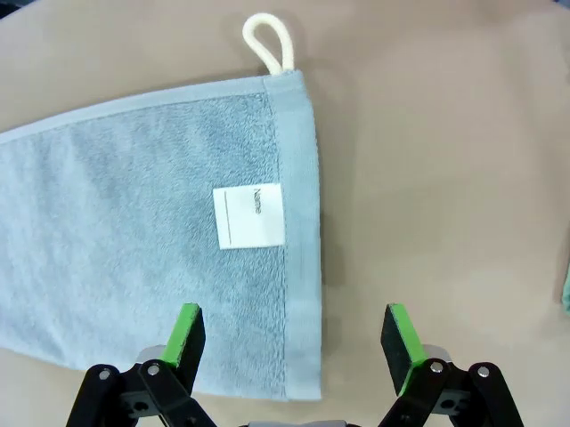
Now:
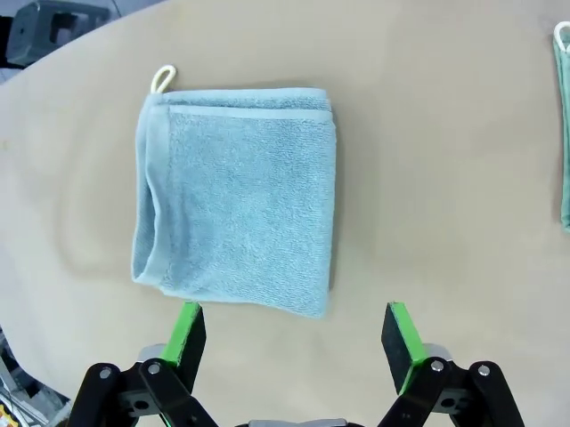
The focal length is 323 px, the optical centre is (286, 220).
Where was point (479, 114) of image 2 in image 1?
[489, 174]
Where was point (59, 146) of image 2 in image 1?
out of view
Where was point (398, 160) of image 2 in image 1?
[372, 238]
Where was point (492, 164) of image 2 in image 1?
[497, 241]
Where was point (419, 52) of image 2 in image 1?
[416, 78]
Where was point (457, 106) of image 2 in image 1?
[462, 161]
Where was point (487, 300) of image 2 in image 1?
hidden
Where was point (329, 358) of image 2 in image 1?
out of view
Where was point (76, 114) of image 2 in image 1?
out of view
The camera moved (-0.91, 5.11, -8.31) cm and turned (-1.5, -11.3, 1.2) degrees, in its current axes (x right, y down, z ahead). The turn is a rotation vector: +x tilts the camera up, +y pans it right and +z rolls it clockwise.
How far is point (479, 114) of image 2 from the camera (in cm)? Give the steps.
Match in image 1: (489, 174)
Lens distortion: too large to triangulate
Depth ≈ 21.3 cm
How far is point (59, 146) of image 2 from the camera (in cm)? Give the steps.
Match in image 1: out of view, so can't triangulate
Depth ≈ 31.9 cm
